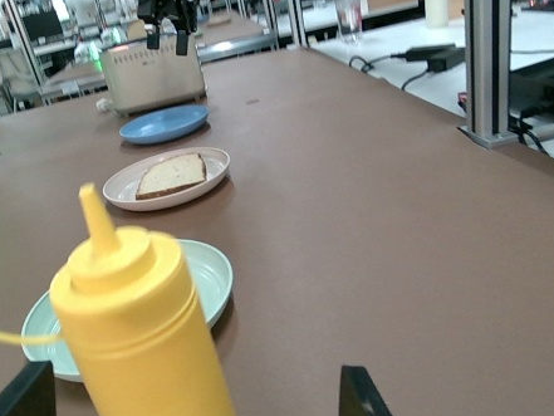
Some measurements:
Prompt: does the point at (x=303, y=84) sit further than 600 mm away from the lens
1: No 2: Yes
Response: 2: Yes

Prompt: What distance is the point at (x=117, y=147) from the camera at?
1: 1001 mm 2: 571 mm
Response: 1: 1001 mm

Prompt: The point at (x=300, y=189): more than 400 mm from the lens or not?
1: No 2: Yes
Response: 2: Yes

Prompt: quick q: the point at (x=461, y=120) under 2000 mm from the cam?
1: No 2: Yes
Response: 2: Yes

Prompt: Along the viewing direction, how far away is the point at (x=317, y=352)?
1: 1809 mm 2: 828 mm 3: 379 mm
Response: 3: 379 mm

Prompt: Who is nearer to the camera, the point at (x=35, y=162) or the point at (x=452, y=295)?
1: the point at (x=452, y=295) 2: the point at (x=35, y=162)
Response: 1: the point at (x=452, y=295)

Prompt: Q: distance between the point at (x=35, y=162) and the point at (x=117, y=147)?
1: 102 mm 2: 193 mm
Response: 2: 193 mm

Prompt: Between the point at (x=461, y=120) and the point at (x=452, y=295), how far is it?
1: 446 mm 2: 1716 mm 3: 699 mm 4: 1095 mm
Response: 1: 446 mm

